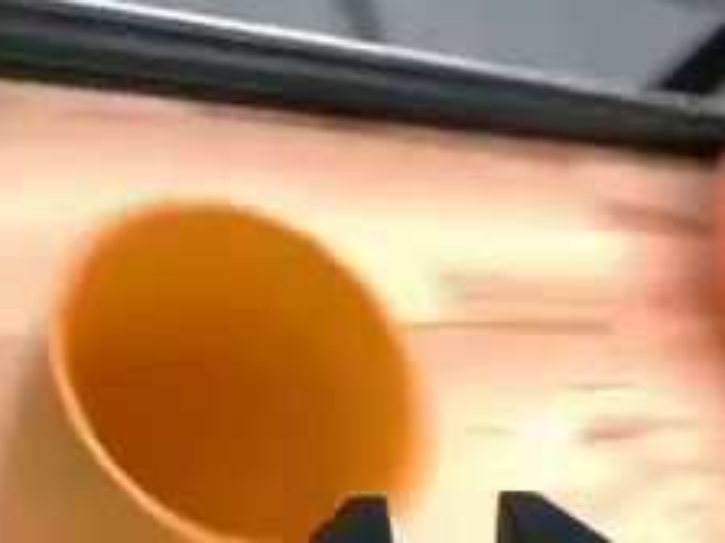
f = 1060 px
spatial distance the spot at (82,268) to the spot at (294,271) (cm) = 5.1
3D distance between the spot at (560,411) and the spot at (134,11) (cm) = 21.9
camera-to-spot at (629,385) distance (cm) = 44.1
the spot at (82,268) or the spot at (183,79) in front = spot at (82,268)
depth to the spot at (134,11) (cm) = 39.0
